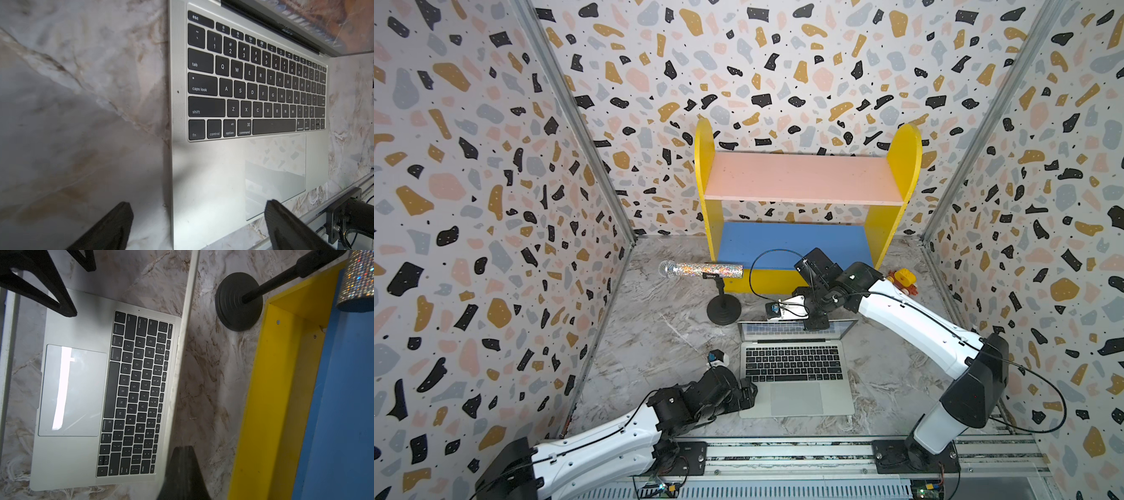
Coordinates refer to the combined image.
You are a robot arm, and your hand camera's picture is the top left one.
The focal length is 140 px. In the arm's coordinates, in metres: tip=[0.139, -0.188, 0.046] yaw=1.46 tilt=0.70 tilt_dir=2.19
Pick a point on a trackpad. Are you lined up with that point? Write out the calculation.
Trackpad: at (276, 170)
Spot straight below the gripper: (180, 190)
Gap right in the picture ~ 0.136 m
Gap up in the picture ~ -0.007 m (measured parallel to the ground, though from here the point appears above the landing spot)
Picture right, in the arm's axes = (cos(yaw), sin(yaw)) = (cos(1.46), sin(1.46)) = (0.111, 0.994)
Picture up, in the arm's axes = (-sin(yaw), cos(yaw)) = (-0.994, 0.111)
Move = gap right * picture right + gap up * picture up = 0.136 * (0.111, 0.994) + (-0.007) * (-0.994, 0.111) = (0.022, 0.134) m
New position = tip + move = (0.139, -0.188) + (0.022, 0.134) = (0.161, -0.054) m
Distance to move = sqrt(0.022**2 + 0.134**2) = 0.136 m
Lined up (within 0.02 m)? 0.136 >= 0.02, so no
